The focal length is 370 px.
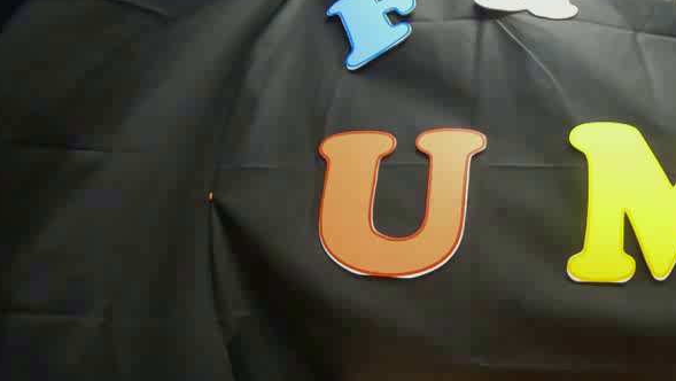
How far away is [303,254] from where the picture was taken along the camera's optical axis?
66.8 centimetres

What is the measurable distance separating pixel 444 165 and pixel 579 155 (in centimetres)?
22.7

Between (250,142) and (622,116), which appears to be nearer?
(622,116)

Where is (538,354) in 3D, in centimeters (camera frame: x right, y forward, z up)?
(29.5, 44.4, -28.4)

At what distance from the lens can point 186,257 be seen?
73.9 centimetres

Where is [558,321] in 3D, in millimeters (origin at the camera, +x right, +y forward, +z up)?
(320, 438, -220)

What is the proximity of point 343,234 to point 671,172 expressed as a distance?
0.576 metres

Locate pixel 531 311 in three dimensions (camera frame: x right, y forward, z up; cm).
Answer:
(28.4, 46.3, -20.5)

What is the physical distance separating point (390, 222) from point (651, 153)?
1.518 ft

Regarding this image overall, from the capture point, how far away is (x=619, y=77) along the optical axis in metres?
0.508

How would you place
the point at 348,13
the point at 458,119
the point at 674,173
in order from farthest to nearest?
the point at 348,13
the point at 458,119
the point at 674,173

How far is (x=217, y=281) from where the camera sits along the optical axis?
2.467ft

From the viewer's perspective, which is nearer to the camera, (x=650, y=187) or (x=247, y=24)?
(x=650, y=187)

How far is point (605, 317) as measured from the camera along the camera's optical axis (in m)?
0.401

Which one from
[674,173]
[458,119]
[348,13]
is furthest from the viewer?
[348,13]

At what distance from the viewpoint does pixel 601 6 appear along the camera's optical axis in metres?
0.568

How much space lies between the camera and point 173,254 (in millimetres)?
725

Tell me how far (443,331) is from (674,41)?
0.793m

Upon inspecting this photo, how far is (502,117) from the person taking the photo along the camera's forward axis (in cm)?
59.2

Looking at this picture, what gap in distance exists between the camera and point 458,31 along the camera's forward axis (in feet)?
2.266

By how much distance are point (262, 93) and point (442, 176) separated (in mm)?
481

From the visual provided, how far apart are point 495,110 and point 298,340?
61.7 cm
